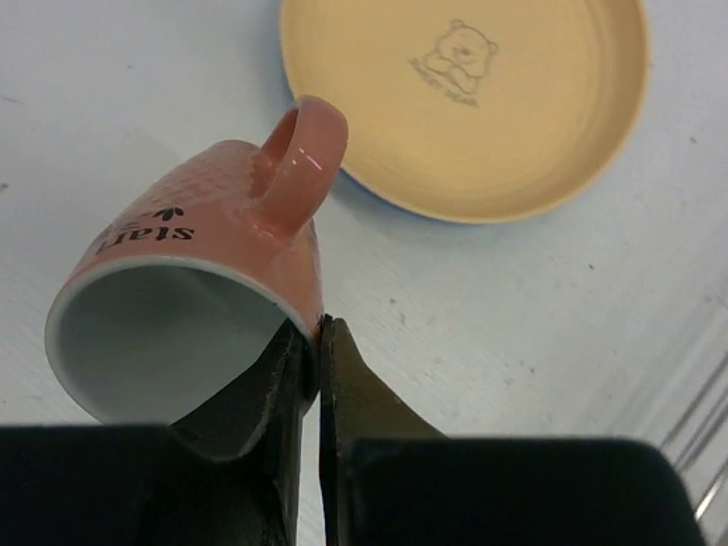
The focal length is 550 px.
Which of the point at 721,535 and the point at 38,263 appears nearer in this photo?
the point at 38,263

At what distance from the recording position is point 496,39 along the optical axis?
311 millimetres

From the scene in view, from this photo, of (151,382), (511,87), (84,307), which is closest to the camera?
(84,307)

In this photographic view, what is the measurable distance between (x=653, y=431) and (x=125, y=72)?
1.240 ft

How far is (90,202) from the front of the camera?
29.2 cm

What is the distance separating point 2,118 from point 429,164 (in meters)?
0.234

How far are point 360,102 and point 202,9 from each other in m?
0.110

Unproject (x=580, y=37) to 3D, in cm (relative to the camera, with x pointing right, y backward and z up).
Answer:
(12.3, -31.2, 13.4)

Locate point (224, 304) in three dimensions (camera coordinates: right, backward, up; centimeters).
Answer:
(-4.5, -17.5, -1.0)

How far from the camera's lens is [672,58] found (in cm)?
35.7

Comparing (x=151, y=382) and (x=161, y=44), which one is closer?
(x=151, y=382)

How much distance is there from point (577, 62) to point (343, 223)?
6.37 inches

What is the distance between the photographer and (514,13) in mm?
312

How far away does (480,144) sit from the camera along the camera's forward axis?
12.03 inches

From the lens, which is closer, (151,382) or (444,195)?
(151,382)

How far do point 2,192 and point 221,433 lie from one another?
277mm

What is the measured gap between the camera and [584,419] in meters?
0.333

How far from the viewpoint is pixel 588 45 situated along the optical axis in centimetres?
31.2

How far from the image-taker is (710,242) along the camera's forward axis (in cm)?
35.4

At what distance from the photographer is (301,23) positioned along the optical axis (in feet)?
0.927

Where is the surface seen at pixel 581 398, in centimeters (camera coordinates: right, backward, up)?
(13.1, -33.3, -7.6)

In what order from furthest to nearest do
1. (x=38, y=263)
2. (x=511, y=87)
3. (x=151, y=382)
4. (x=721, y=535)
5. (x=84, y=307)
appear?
(x=721, y=535), (x=511, y=87), (x=38, y=263), (x=151, y=382), (x=84, y=307)

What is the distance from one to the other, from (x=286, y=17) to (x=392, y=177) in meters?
0.097
